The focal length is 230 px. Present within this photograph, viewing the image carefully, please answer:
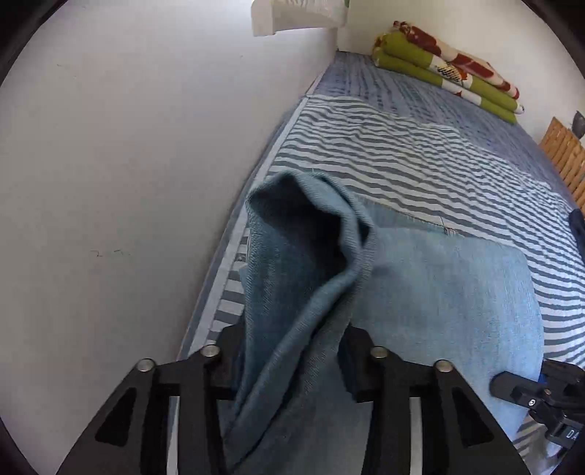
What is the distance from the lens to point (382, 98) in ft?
1.878

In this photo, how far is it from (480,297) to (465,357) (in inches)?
2.72

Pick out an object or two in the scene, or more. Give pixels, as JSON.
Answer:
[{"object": "plain white wall", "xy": [128, 164]}]

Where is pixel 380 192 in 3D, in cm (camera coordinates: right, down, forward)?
(13.3, -8.4, 32.4)

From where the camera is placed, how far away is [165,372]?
0.066 meters

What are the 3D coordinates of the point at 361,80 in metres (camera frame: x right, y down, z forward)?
(0.253, -0.630, 0.666)

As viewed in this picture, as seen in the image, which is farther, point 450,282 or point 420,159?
point 420,159

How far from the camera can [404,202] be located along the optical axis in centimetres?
31.5

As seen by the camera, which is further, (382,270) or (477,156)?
(477,156)

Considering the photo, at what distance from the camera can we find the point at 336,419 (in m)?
0.154

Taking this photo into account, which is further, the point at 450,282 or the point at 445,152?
the point at 445,152

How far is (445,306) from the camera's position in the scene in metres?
0.187

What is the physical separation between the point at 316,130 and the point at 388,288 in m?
0.349

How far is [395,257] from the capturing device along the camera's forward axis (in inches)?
8.40

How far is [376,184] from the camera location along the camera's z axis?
33.3 cm

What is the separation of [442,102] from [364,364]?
41.22 inches

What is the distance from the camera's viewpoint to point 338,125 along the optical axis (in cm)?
42.6

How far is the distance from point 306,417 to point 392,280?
150 millimetres
